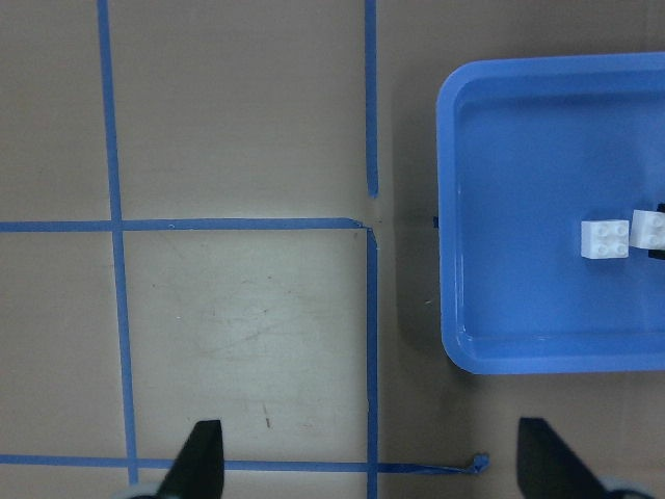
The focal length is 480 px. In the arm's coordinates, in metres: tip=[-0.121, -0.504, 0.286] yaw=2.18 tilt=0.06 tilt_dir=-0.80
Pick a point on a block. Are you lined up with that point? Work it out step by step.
Block: pixel (604, 236)
Spot straight below the gripper: (365, 276)
Error right in the image ≈ 0.204 m
Error up in the image ≈ 0.039 m
Image right, in the arm's axes = (cos(yaw), sin(yaw)) = (cos(2.18), sin(2.18)) = (-0.572, 0.820)
Image up, in the arm's axes = (-sin(yaw), cos(yaw)) = (-0.820, -0.572)
Move = error right × image right + error up × image up = 0.204 × (-0.572, 0.820) + 0.039 × (-0.820, -0.572) = (-0.149, 0.145) m
Target = tip + move = (-0.121, -0.504) + (-0.149, 0.145) = (-0.270, -0.359) m
Distance to move = √((-0.149)² + 0.145²) = 0.208 m
Lined up (within 0.02 m)? 0.208 ≥ 0.02, so no
